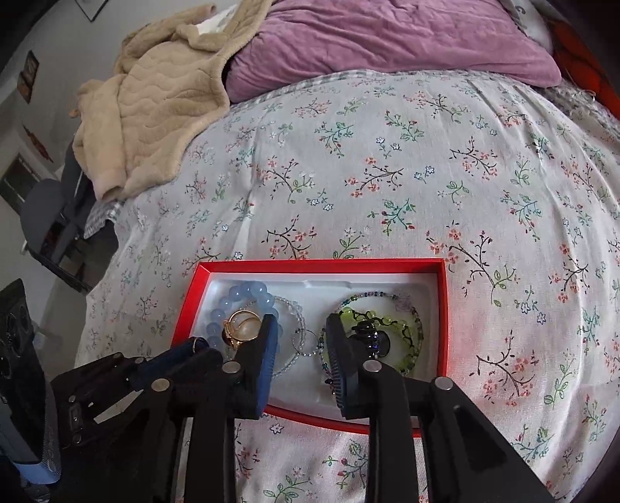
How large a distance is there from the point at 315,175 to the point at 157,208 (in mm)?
337

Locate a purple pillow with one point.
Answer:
[387,35]

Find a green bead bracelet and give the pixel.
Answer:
[387,319]

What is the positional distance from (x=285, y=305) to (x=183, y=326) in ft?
0.276

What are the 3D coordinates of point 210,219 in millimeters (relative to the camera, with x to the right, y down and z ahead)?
(-120, -54, 292)

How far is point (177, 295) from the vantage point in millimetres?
249

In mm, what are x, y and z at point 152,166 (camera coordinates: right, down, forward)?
(-315, -199, 399)

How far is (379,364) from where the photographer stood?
0.255 ft

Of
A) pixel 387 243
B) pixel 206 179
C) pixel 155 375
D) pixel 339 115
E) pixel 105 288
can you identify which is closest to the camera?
pixel 155 375

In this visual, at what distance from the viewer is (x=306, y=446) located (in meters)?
0.131

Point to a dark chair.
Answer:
(42, 216)

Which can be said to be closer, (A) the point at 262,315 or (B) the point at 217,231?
(A) the point at 262,315

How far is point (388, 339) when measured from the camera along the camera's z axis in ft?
0.396

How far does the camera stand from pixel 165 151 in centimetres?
40.6

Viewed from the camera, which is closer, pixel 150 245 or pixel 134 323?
pixel 134 323

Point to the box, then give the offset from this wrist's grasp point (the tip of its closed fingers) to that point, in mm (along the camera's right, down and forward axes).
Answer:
(321, 265), offset (10, -34, 18)

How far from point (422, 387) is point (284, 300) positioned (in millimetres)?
110

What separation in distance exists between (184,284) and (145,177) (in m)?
0.332

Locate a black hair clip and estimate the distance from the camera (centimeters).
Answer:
[368, 336], 12.5 centimeters

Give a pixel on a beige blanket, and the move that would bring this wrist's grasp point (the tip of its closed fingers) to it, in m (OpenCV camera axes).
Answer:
(154, 104), offset (-0.411, -0.472, 0.325)

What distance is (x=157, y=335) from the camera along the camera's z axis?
229mm

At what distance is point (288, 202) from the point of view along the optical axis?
25.6 centimetres

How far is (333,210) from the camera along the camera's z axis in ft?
0.740
